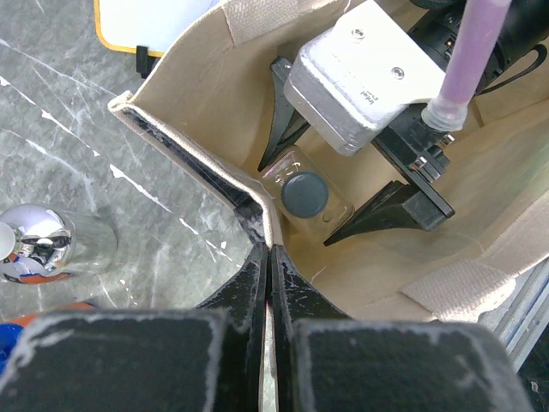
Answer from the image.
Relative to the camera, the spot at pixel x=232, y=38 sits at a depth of 17.0cm.
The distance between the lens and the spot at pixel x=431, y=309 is 14.4cm.
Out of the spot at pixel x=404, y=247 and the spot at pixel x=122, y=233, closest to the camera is the spot at pixel x=404, y=247.
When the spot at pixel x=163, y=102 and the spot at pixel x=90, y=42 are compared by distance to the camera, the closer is the spot at pixel x=163, y=102.
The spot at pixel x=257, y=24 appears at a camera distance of 17.2cm.
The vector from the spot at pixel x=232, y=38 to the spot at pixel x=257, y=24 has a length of 1.6cm.
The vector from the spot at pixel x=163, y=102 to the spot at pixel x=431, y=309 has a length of 15.4cm.
